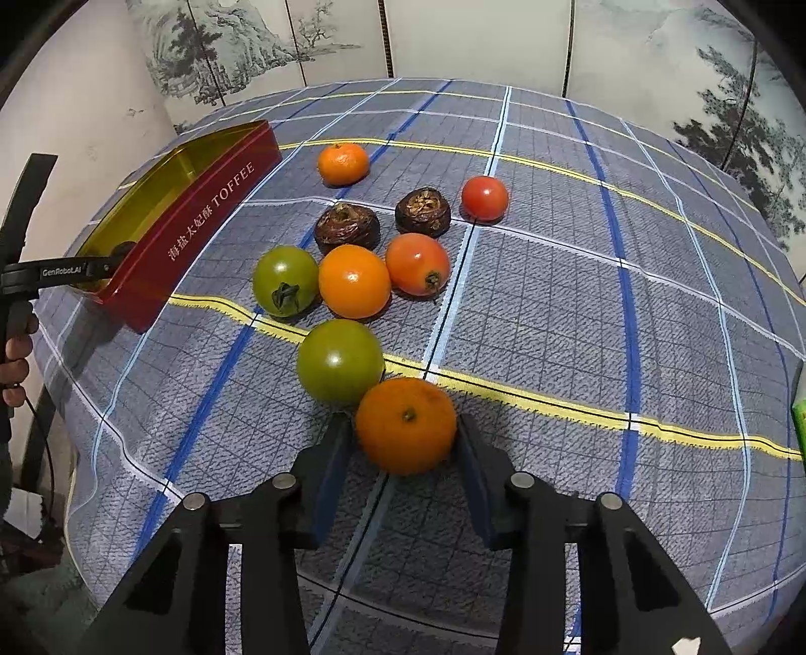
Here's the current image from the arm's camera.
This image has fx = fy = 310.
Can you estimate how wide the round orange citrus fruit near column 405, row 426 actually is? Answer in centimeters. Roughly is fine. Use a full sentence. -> The real width of the round orange citrus fruit near column 405, row 426 is roughly 4 centimeters.
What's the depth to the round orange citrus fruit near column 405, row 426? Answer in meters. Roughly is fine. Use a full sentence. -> The z-distance from the camera to the round orange citrus fruit near column 405, row 426 is 0.10 meters.
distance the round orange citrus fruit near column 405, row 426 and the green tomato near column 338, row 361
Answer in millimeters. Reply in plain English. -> Straight-line distance, the round orange citrus fruit near column 405, row 426 to the green tomato near column 338, row 361: 35 millimeters.
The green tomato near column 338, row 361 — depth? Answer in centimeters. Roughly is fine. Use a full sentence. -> The distance between the lens and the green tomato near column 338, row 361 is 11 centimeters.
